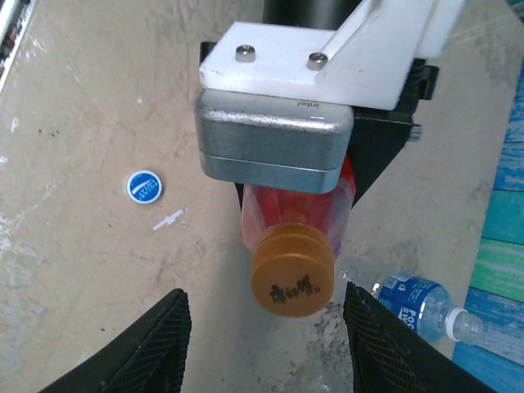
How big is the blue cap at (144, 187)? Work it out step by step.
Actual span ≈ 2.9 cm
Edges: (126, 187), (161, 187)
Span in pixels = 161 - 126 = 35 px
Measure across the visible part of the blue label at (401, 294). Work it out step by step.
Actual span ≈ 4.2 cm
Edges: (383, 286), (421, 304)
Span in pixels = √((421 - 383)² + (304 - 286)²) = 42 px
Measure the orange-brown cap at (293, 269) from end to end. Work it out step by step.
Actual span ≈ 3.2 cm
Edges: (293, 223), (293, 316)
Span in pixels = 316 - 223 = 93 px
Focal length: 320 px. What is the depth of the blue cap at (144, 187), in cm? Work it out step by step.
Distance from the camera = focal length · actual span / span in pixels = 320 · 2.9 / 35 = 26.5 cm
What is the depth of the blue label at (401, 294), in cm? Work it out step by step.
Distance from the camera = focal length · actual span / span in pixels = 320 · 4.2 / 42 = 32.0 cm
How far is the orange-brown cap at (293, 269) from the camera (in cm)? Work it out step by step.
Distance from the camera = focal length · actual span / span in pixels = 320 · 3.2 / 93 = 11.0 cm
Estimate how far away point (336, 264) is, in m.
0.412
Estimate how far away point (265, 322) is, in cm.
36.6
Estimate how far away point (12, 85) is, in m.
0.240
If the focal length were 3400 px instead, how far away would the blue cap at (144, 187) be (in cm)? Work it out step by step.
Distance from the camera = focal length · actual span / span in pixels = 3400 · 2.9 / 35 = 281.7 cm
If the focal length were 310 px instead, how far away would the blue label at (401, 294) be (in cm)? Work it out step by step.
Distance from the camera = focal length · actual span / span in pixels = 310 · 4.2 / 42 = 31.0 cm
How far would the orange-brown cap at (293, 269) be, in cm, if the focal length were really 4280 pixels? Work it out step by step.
Distance from the camera = focal length · actual span / span in pixels = 4280 · 3.2 / 93 = 147.3 cm
